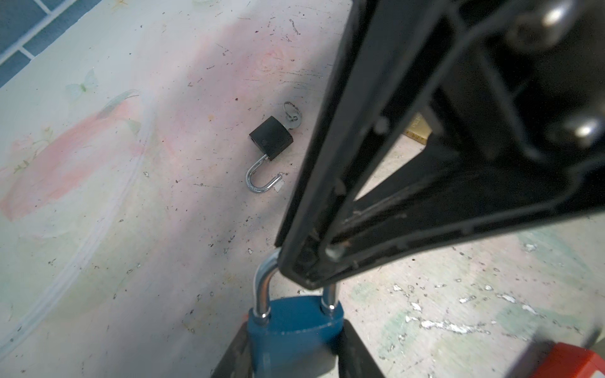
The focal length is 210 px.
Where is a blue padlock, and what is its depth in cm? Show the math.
Location: (295, 327)
Edges: (249, 314), (343, 314)
Span in the image = 343 - 249 = 94 px
Physical span: about 3.8 cm
Distance from the camera = focal length * physical span / span in the image = 210 * 3.8 / 94 = 8.5 cm
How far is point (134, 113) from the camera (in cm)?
24.4
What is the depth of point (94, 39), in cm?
29.5
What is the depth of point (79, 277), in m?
0.19
